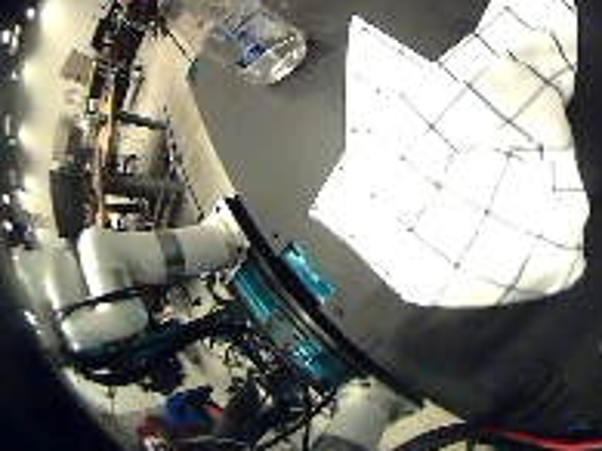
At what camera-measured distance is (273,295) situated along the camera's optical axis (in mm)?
522

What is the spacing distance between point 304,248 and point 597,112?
411mm

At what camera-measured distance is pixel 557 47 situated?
7.8 cm

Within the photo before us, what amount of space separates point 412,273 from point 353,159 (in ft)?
0.452

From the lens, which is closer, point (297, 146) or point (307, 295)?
point (297, 146)

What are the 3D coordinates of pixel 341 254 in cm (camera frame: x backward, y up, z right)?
(-31.3, -3.8, 4.9)

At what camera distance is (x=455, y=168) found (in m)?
0.178

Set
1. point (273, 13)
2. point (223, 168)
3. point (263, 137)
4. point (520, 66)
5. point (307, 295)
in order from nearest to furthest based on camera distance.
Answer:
point (520, 66) → point (273, 13) → point (263, 137) → point (223, 168) → point (307, 295)

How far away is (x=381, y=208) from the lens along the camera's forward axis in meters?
0.239

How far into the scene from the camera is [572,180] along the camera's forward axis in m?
0.102

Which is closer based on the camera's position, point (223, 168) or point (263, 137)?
point (263, 137)

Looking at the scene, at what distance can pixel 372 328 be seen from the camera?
0.311 m

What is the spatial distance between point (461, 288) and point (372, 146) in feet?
0.571

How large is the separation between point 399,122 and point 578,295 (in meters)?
0.297

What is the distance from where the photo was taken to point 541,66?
0.094 metres

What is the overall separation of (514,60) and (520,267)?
0.199 meters

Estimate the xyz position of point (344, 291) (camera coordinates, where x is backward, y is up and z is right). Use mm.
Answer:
(-322, -89, 52)

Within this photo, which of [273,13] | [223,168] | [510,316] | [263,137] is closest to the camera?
[510,316]

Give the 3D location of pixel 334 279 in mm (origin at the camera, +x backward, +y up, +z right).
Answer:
(-327, -73, 41)

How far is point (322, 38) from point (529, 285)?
1.325ft

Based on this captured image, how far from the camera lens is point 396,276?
9.36 inches

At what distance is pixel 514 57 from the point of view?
109mm

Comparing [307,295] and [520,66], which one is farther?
[307,295]
